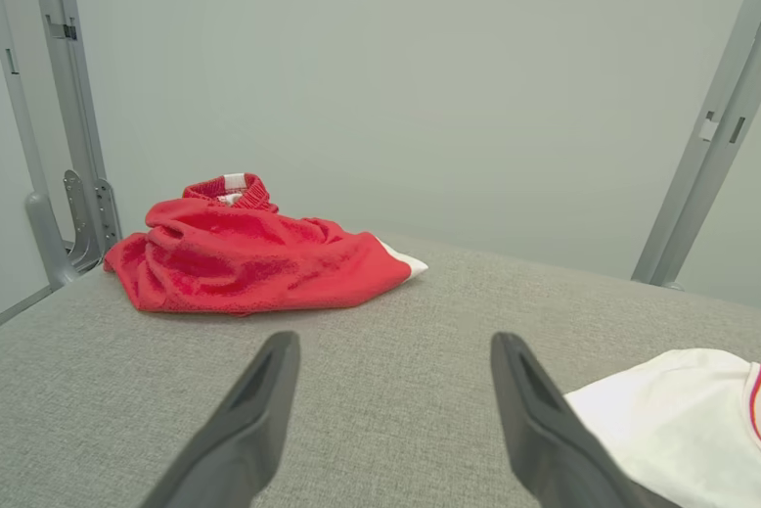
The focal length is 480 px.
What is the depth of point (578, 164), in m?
0.60
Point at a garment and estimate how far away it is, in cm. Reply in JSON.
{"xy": [226, 256], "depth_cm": 31.1}
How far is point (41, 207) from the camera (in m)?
0.71
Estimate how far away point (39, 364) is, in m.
0.27
